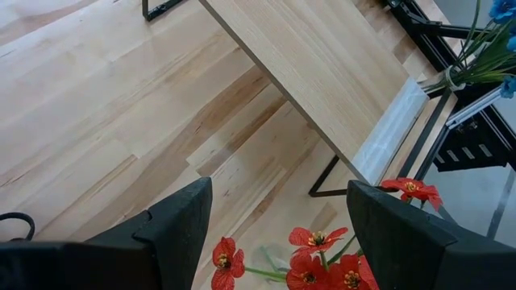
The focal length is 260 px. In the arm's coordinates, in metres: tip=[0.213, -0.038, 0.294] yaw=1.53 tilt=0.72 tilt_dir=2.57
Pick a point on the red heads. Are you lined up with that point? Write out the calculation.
Red heads: pixel (305, 267)
Spot straight below the gripper: (181, 208)
Gap right in the picture ~ 0.054 m
Gap up in the picture ~ -0.044 m
Picture right, in the arm's axes = (cos(yaw), sin(yaw)) = (cos(1.53), sin(1.53)) = (0.041, 0.999)
Picture up, in the arm's axes = (-sin(yaw), cos(yaw)) = (-0.999, 0.041)
Move = gap right * picture right + gap up * picture up = 0.054 * (0.041, 0.999) + (-0.044) * (-0.999, 0.041) = (0.046, 0.052) m
Target = tip + move = (0.213, -0.038) + (0.046, 0.052) = (0.259, 0.014) m
Length of the move = sqrt(0.046**2 + 0.052**2) = 0.069 m
Lined up (within 0.02 m)? 0.069 >= 0.02, so no
